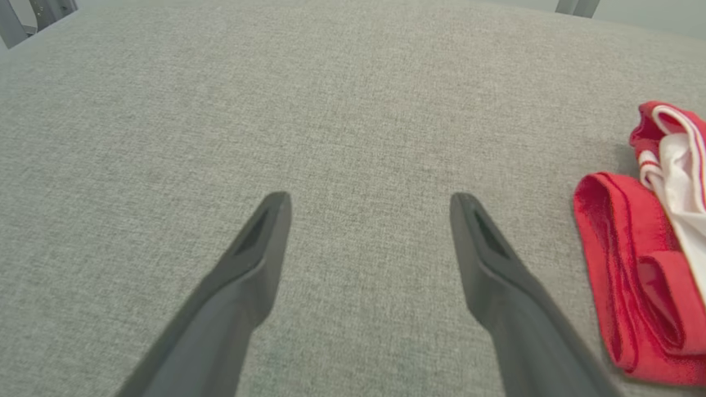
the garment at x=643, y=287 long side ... 3.3 inches.
